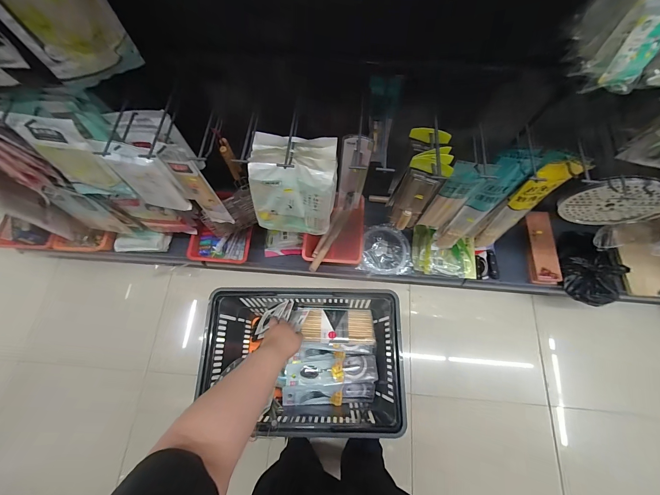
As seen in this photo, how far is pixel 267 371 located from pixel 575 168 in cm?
78.6

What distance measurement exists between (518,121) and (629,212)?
37.9cm

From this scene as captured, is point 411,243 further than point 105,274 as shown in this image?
No

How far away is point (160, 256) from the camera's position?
1295 mm

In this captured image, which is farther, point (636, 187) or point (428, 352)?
point (428, 352)

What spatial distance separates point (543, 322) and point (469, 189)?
1.041 m

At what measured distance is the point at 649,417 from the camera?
126.9cm

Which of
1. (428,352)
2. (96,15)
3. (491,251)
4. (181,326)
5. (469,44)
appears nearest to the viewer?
(96,15)

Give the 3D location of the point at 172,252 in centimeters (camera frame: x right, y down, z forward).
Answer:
(-71.4, 2.1, 131.0)

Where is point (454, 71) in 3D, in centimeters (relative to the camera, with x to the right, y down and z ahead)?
(37.8, -53.7, 87.7)

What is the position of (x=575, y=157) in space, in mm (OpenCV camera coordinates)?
(548, -200, 643)

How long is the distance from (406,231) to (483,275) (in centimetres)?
37.4

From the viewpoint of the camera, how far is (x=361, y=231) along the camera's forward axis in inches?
49.47

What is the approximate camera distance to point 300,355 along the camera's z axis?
2.601 ft

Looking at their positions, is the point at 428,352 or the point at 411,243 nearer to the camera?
the point at 411,243

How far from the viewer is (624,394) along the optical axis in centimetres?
133.5

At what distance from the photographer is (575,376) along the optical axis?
1.454 meters

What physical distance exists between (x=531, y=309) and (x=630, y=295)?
359 millimetres

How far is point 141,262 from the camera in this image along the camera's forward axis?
1.311 metres

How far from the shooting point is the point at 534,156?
0.656 metres

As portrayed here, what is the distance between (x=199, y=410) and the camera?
38.2 cm

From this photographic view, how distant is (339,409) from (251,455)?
624mm

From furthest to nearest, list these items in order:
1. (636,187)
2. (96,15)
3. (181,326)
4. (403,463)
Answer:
(181,326) > (403,463) > (636,187) > (96,15)
